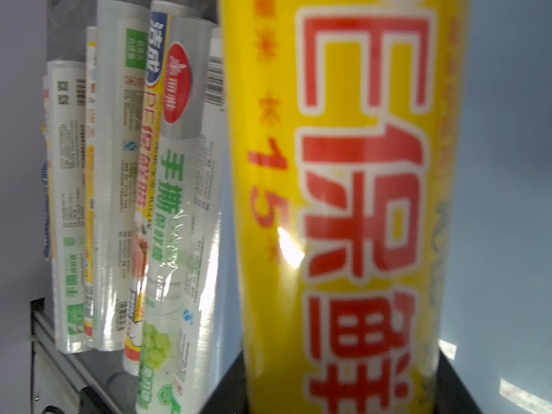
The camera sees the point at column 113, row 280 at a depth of 35.5 centimeters.
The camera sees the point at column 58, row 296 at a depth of 44.3 centimeters.
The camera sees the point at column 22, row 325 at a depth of 66.9 centimeters.
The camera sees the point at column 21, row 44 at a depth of 53.3 centimeters.
